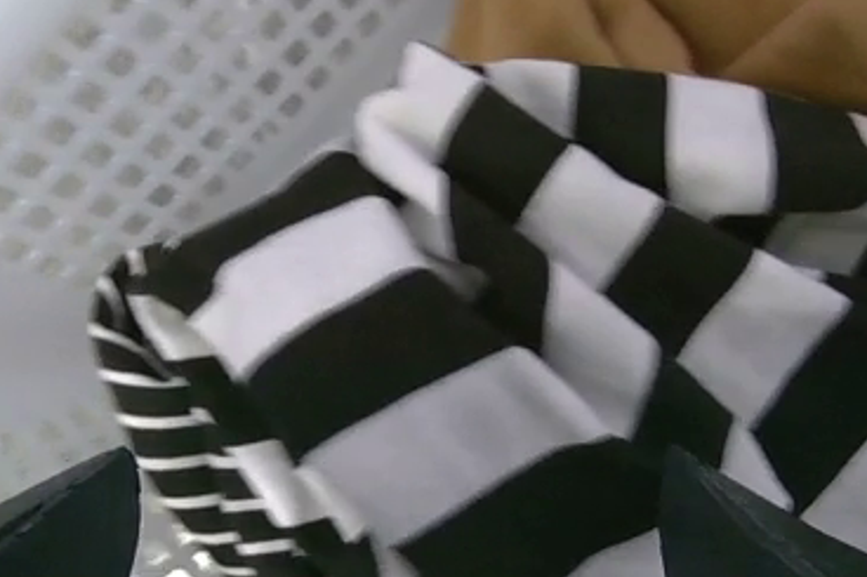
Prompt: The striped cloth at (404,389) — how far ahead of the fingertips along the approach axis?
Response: About 0.4 inches along the axis.

